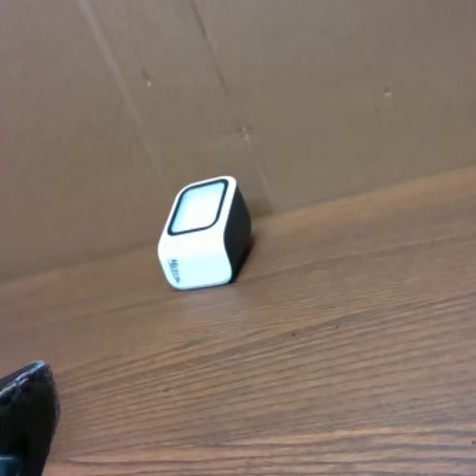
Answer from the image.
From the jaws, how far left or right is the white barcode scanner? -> 8.4 centimeters left
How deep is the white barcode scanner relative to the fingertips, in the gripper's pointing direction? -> 38.4 centimeters
